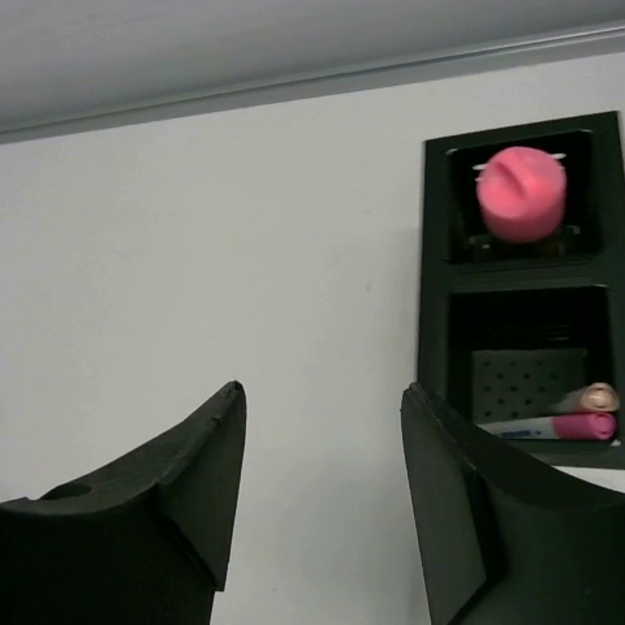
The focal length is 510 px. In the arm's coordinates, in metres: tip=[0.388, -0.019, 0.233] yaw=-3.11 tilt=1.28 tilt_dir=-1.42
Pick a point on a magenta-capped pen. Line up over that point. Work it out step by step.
Magenta-capped pen: pixel (589, 426)
Spot straight below the gripper: (455, 474)
Gap right in the picture: about 0.079 m
Gap up in the picture: about 0.005 m
Picture right, in the arm's axes = (cos(yaw), sin(yaw)) = (cos(-3.11), sin(-3.11)) = (-1.000, -0.032)
Picture up, in the arm's axes = (-sin(yaw), cos(yaw)) = (0.032, -1.000)
Move = gap right * picture right + gap up * picture up = 0.079 * (-1.000, -0.032) + 0.005 * (0.032, -1.000) = (-0.079, -0.008) m
New position = tip + move = (0.388, -0.019) + (-0.079, -0.008) = (0.309, -0.027) m
Distance to move = sqrt((-0.079)^2 + (-0.008)^2) = 0.079 m
Lined up already (within 0.02 m)? 0.079 >= 0.02, so no
